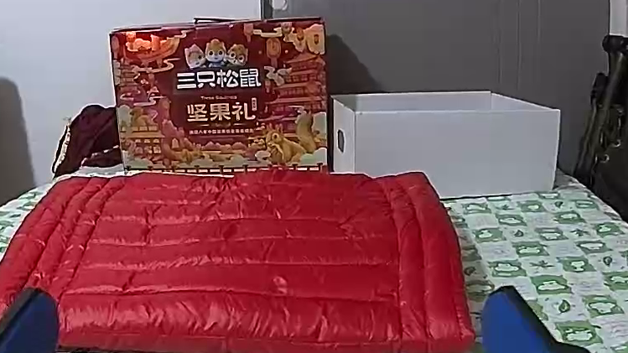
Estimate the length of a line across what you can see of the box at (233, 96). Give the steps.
Real size: about 38.4 cm
Opposite edges: (115, 101), (327, 93)
Apparent size = sqrt((327 - 115)^2 + (101 - 93)^2) = 212 px
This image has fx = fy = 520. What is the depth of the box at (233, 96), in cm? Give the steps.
Distance from the camera = focal length * real size / apparent size = 520 * 38.4 / 212 = 94.2 cm
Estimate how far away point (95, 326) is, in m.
0.40
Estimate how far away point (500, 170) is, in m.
0.74
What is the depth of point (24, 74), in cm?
114.9
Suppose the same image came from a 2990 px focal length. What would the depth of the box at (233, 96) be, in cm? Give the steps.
Distance from the camera = focal length * real size / apparent size = 2990 * 38.4 / 212 = 541.6 cm
